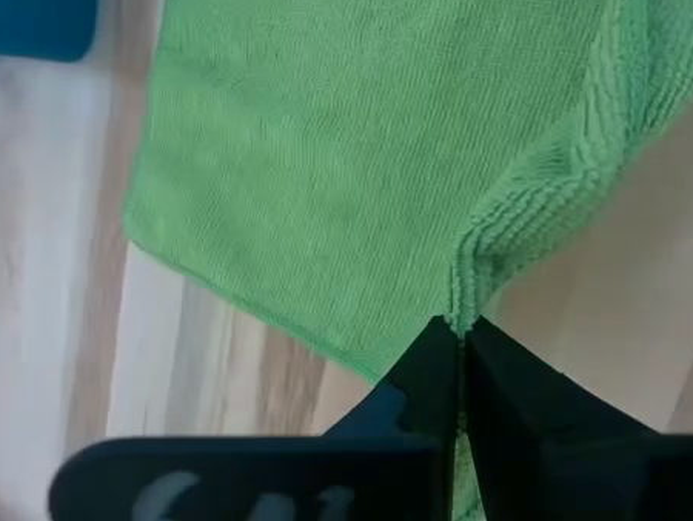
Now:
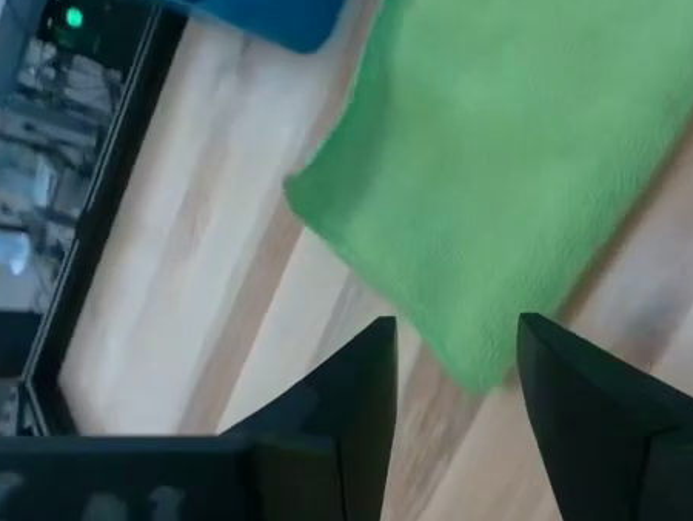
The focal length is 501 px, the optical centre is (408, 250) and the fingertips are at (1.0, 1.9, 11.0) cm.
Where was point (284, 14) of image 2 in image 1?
[30, 31]
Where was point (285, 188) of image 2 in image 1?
[97, 204]
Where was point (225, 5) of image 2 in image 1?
out of view
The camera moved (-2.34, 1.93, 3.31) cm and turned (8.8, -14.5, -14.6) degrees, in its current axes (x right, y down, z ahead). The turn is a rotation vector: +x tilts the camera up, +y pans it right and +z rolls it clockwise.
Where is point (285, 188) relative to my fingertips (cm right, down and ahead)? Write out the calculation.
Match in image 1: (97, 204)
Lens distortion: small
With the camera's turn undone = (97, 204) rotated by (-8.8, 14.5, 14.6) degrees = (262, 229)
Parallax in y = 229 − 188 = 41 px
Pixels from centre = 229 − 250 = -21 px
Depth = (focal length × move down − pixels from centre × move ahead) ÷ parallax = (501 × 1.93 − (-21) × 3.31) ÷ 41 = (966.93 − (-69.51)) ÷ 41 = 1036.44 ÷ 41 = 25.3 cm
Right of the camera = (x − centre x) × depth ÷ focal length = (285 − 408) × 25.3 ÷ 501 = -6.2 cm
Down from the camera = (y − centre y) × depth ÷ focal length = (188 − 250) × 25.3 ÷ 501 = -3.1 cm
From the fingertips = (right, down, depth) − fingertips = (-6.2, -3.1, 25.3) − (1.0, 1.9, 11.0) = (-7.2, -5.0, 14.3) cm
Between the fingers? no
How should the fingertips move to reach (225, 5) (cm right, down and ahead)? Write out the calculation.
Match in image 1: out of view, so can't triangulate
Depth ≈ 22.7 cm
Right of the camera = (x − centre x) × depth ÷ focal length = (225 − 408) × 22.7 ÷ 501 = -8.3 cm
Down from the camera = (y − centre y) × depth ÷ focal length = (5 − 250) × 22.7 ÷ 501 = -11.1 cm
From the fingertips = (right, down, depth) − fingertips = (-8.3, -11.1, 22.7) − (1.0, 1.9, 11.0) = (-9.3, -13.0, 11.7) cm
Between the fingers? no
